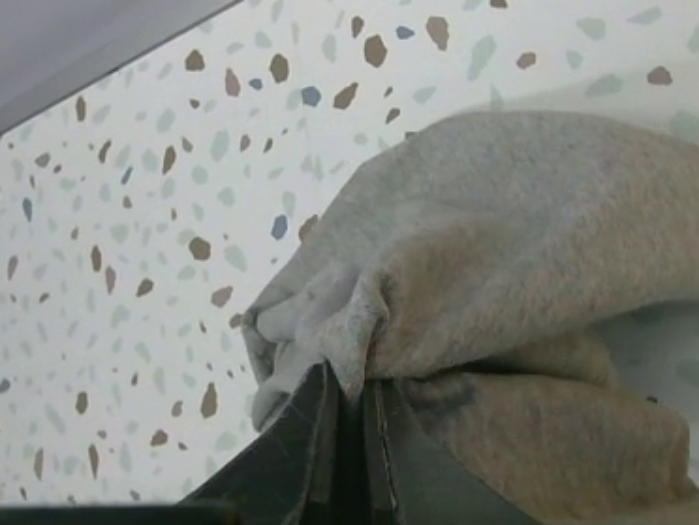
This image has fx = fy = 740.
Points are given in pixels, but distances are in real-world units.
The spot at (203, 307) and the spot at (326, 510) are 42.5 centimeters apart.
The spot at (162, 275) and the spot at (106, 394) are 10.8 centimeters apart.
The spot at (192, 29) and the spot at (393, 477) are 47.6 centimeters apart.
In this photo, of the spot at (203, 307) and the spot at (393, 477), the more distant one is the spot at (203, 307).
Seen from the camera, the spot at (106, 394) lies at a depth of 55.3 centimeters.
